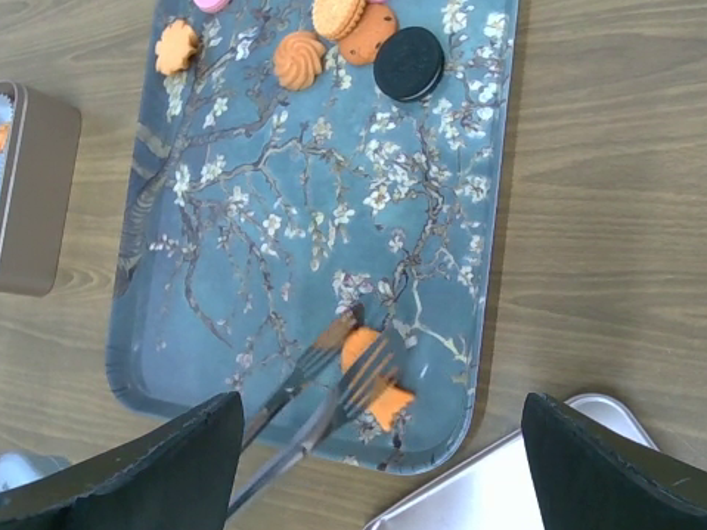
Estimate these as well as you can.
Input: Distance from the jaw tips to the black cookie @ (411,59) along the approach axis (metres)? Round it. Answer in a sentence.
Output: The fingertips would draw level with the black cookie @ (411,59) after a forward move of 0.28 metres.
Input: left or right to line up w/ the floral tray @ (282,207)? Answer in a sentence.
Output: Aligning the TCP with the floral tray @ (282,207) requires a shift to the left.
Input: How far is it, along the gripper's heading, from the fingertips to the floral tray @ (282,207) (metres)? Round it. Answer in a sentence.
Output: Counting only the direction the gripper points, the floral tray @ (282,207) is ahead of the jaw tips by 0.24 metres.
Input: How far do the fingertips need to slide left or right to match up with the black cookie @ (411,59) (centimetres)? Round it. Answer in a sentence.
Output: Relative to the jaws, the side-to-side position of the black cookie @ (411,59) is 2 centimetres right.
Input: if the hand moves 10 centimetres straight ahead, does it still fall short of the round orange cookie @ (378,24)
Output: Yes.
